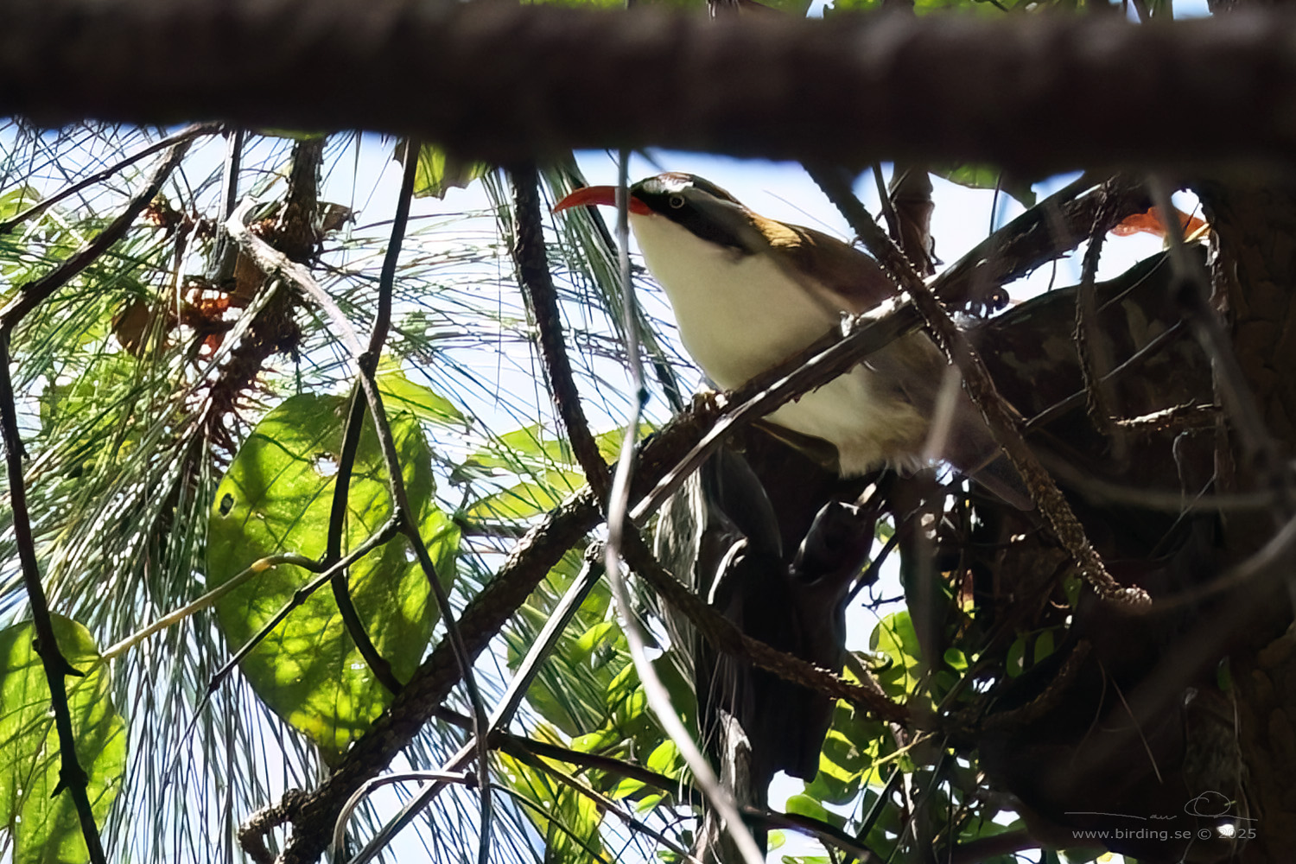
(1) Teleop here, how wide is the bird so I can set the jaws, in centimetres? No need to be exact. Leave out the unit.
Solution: 8
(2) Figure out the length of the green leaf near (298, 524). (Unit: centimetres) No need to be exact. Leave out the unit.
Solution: 12
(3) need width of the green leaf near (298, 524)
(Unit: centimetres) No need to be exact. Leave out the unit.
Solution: 8
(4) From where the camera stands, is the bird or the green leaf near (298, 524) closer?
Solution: green leaf
